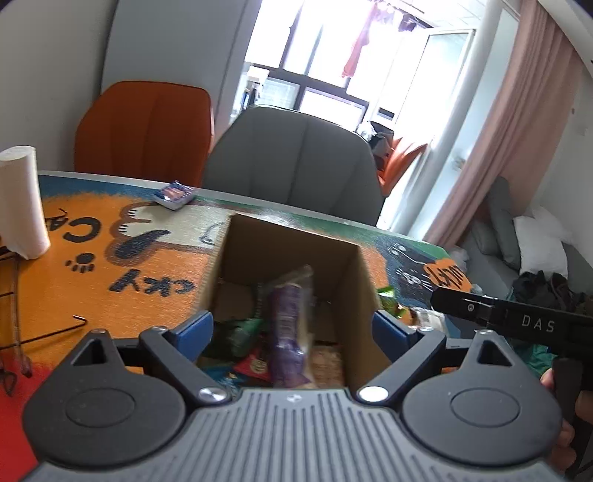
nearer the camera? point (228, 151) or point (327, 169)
Of point (228, 151) and point (327, 169), the lower depth value goes to point (228, 151).

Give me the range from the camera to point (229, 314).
The distance from the camera to point (229, 314) is 29.6 cm.

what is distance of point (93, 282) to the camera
Point (93, 282) appears at a camera distance of 26.8 cm.

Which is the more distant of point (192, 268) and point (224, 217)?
Given point (192, 268) and point (224, 217), the farther one from the lens is point (224, 217).

